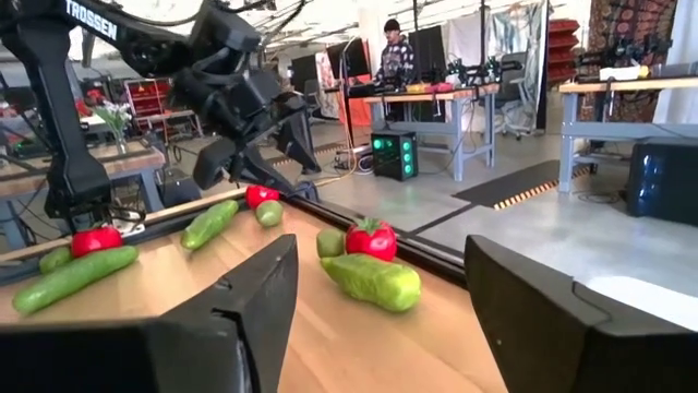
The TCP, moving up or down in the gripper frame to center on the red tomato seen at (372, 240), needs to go 6 in down.
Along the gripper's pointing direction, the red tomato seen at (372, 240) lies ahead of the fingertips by 12 in.
